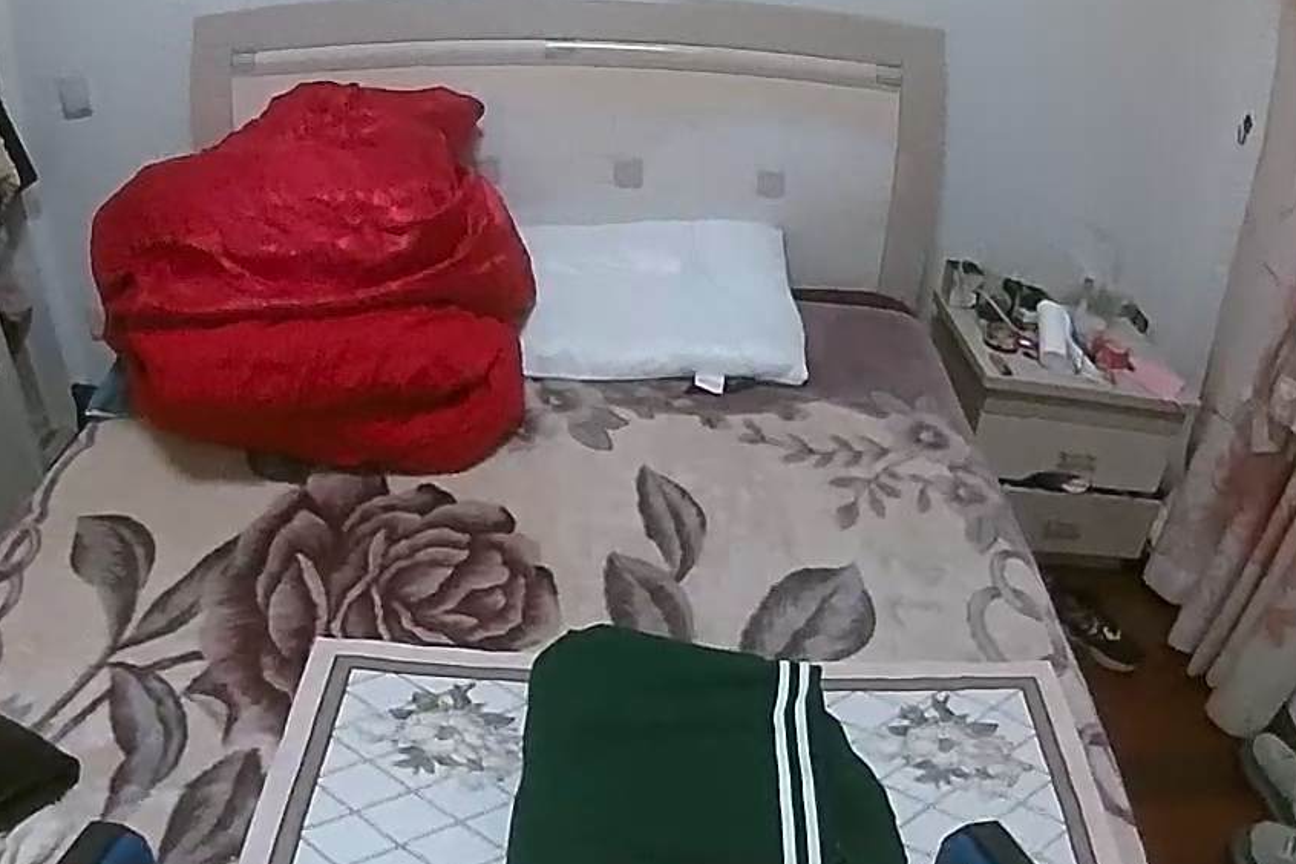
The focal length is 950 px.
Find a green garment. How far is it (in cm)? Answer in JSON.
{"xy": [690, 783], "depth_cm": 87.1}
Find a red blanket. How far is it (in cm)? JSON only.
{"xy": [316, 285], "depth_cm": 116.5}
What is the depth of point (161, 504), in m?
1.23
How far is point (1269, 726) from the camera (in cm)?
135.7
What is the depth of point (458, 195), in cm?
126.9
